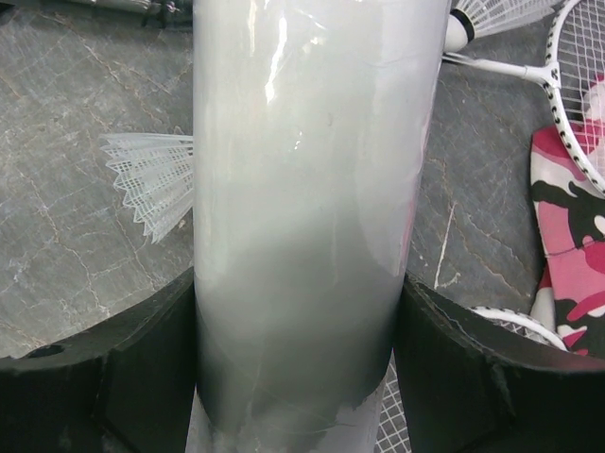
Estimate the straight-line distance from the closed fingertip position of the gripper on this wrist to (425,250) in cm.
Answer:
17.8

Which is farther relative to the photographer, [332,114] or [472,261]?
[472,261]

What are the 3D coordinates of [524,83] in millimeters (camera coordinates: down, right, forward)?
(-113, 175, 321)

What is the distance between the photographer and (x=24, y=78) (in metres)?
0.231

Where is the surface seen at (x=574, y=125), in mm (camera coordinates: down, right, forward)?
(-75, 202, 301)

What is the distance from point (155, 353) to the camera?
9.0 centimetres

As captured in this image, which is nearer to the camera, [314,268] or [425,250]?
[314,268]

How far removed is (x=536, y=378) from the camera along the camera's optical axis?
5.3 cm

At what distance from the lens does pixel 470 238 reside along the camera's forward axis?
12.24 inches

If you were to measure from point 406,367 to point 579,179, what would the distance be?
0.275 m

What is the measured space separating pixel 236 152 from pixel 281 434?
0.247 feet

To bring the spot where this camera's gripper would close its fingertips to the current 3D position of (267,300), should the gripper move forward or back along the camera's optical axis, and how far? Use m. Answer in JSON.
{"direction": "back", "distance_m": 0.051}

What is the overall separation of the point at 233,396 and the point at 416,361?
0.050 metres

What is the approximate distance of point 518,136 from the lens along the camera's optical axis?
320mm

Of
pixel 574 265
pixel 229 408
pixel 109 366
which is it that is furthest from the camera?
pixel 574 265

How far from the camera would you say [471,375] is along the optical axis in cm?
7.3

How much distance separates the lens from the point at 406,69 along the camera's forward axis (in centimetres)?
8.8

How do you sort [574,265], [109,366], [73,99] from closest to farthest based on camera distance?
[109,366] < [73,99] < [574,265]

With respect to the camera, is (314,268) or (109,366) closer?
(109,366)

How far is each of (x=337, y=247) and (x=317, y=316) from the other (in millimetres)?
18

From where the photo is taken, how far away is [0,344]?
0.232m

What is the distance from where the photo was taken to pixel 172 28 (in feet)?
0.771

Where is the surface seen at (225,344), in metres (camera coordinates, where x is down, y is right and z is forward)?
(0.031, -0.020, 0.107)

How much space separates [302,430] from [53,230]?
7.91 inches

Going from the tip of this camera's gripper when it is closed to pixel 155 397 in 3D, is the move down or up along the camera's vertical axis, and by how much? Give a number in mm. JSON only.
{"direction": "down", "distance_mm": 21}

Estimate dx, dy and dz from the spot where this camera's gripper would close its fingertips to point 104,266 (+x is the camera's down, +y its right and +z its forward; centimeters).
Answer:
(0.7, -11.8, 9.5)

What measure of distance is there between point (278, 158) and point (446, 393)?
6.1 centimetres
